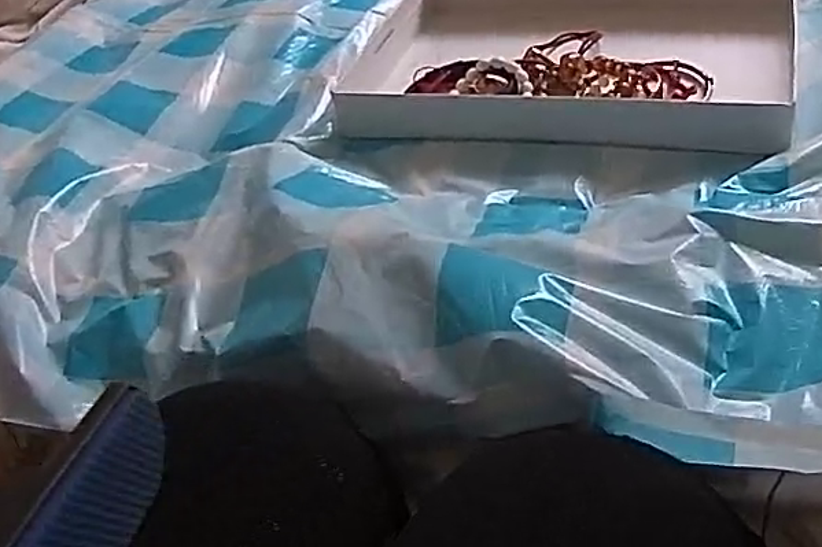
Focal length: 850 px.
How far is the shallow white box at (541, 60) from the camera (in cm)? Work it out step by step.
Real span ≈ 30.4 cm
Opposite edges: (356, 60), (793, 60)
Span in the image = 793 - 356 = 437 px
Distance from the camera = focal length × real span / span in the image = 850 × 30.4 / 437 = 59.1 cm
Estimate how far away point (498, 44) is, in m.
0.626
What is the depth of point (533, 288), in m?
0.340
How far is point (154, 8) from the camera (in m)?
0.812
